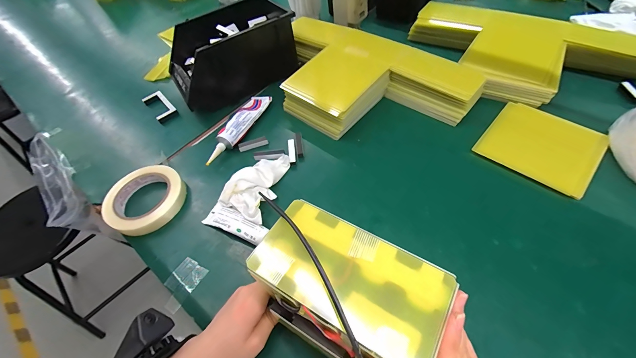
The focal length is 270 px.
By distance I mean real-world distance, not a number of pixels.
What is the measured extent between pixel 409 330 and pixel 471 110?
16.89 inches

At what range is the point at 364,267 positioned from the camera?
20.1 centimetres

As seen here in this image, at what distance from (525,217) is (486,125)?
170 millimetres

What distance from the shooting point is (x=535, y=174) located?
388 millimetres

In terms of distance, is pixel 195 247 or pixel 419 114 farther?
pixel 419 114

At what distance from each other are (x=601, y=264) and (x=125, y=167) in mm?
704

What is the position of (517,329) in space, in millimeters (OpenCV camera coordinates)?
(213, 160, 292)

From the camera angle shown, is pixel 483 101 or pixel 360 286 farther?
pixel 483 101

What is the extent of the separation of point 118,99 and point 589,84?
3.122 ft

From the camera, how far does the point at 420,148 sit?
17.44 inches

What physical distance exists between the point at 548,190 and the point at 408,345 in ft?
1.124

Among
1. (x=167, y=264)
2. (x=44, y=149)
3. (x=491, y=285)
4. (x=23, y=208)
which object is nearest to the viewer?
(x=491, y=285)

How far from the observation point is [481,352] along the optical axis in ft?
0.912

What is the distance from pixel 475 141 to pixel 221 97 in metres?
0.482

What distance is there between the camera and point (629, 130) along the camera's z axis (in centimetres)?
38.1

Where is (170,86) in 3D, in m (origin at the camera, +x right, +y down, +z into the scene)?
(-0.345, -0.215, 0.638)

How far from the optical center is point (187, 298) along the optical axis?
34.0cm

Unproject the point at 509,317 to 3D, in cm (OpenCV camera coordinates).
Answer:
(20.9, 15.2, 29.9)

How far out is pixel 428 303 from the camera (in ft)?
0.600

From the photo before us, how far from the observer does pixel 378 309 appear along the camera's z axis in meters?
0.183

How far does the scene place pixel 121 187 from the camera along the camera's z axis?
426mm

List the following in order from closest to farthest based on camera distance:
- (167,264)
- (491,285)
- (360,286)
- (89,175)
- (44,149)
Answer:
(360,286) < (491,285) < (167,264) < (89,175) < (44,149)

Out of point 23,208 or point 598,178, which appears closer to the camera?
point 598,178
